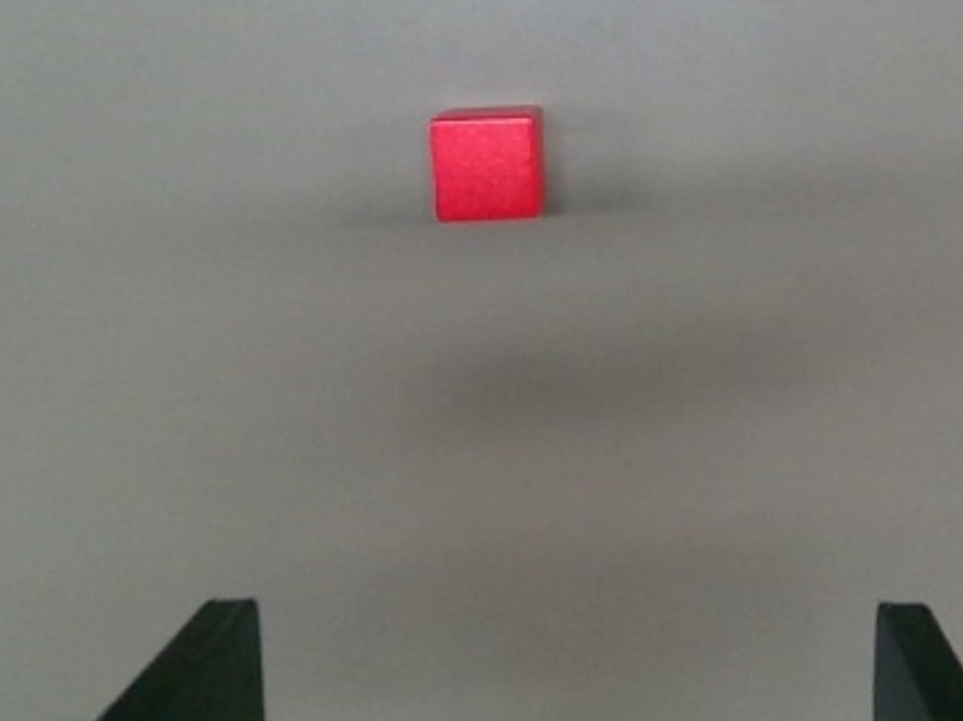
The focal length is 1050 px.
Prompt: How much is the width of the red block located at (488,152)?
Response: 5.1 cm

